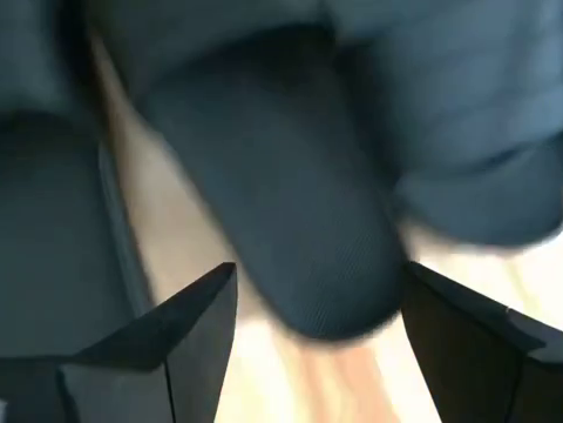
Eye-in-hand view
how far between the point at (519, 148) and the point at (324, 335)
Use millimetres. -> 125
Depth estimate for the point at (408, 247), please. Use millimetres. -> 176
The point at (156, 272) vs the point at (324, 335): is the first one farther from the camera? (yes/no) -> yes
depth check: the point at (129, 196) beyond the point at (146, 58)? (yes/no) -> yes
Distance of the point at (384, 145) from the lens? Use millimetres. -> 176
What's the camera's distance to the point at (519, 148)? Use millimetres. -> 175
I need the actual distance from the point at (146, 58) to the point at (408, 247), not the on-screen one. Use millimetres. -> 146
